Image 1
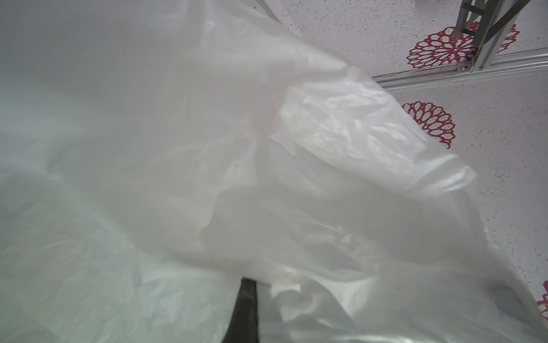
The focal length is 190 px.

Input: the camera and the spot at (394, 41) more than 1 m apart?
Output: nope
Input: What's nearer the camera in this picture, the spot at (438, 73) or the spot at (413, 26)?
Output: the spot at (413, 26)
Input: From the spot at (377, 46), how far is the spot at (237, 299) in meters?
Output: about 0.709 m
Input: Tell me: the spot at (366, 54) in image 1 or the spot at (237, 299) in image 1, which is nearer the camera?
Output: the spot at (237, 299) in image 1
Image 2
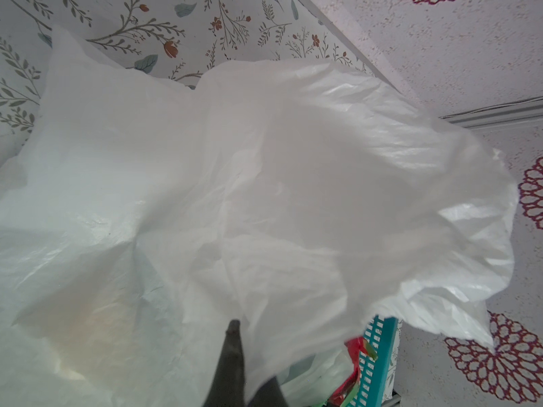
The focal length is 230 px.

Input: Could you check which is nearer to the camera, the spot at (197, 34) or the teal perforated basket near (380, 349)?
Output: the spot at (197, 34)
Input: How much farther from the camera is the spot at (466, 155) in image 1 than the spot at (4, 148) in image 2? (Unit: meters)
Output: 0.419 m
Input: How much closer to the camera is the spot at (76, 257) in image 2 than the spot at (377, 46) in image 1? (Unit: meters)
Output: 0.383 m
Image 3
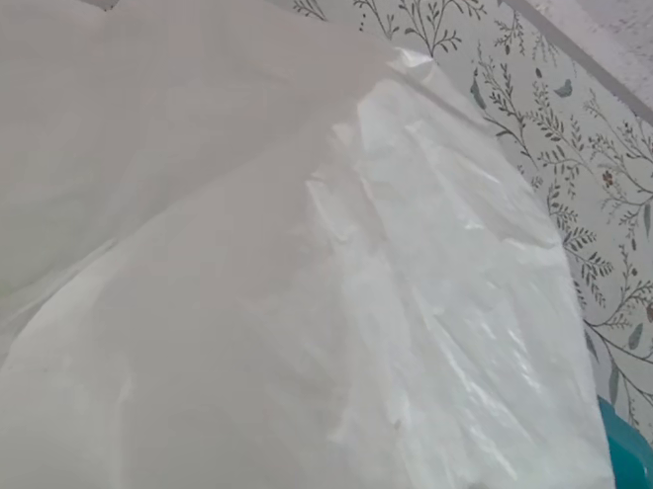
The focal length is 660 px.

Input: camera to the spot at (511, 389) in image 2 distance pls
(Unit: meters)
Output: about 0.560 m
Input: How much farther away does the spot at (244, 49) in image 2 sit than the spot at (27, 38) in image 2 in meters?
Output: about 0.127 m
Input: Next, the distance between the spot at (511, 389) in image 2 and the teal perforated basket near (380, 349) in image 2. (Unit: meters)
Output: about 0.384 m
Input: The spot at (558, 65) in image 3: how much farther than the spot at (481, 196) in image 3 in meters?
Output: about 0.471 m
